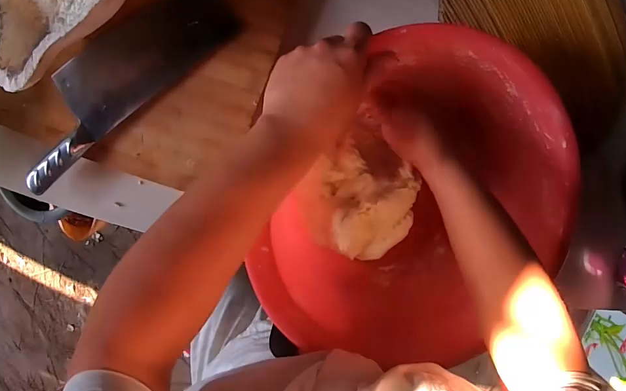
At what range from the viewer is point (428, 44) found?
340mm

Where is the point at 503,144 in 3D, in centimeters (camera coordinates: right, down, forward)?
(23.3, -6.2, 45.2)

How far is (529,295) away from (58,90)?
1.651ft

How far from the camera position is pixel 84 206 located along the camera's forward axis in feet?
1.426

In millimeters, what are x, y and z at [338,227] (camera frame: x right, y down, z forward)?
(24, 30, 380)

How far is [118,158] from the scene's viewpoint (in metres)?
0.412

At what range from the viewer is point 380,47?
0.319 meters

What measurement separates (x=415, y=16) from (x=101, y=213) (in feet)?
1.488

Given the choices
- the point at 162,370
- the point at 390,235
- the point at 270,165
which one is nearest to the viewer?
the point at 162,370

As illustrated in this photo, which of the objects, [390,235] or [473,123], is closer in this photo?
[390,235]

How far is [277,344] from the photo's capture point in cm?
41.1

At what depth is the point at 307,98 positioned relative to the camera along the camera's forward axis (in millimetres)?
289

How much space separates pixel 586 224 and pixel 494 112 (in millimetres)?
335

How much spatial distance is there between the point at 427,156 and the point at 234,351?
331 millimetres

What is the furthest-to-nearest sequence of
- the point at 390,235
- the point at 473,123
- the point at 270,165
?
the point at 473,123
the point at 390,235
the point at 270,165

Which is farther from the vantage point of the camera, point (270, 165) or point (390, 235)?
point (390, 235)

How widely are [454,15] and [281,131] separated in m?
0.295

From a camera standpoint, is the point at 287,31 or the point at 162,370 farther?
the point at 287,31

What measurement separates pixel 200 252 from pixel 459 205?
0.218m

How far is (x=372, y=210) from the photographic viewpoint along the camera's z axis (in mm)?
382

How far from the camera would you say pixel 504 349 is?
284 mm

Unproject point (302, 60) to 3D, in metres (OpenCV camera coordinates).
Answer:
(-0.009, -0.103, 0.295)

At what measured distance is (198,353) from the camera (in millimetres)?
547
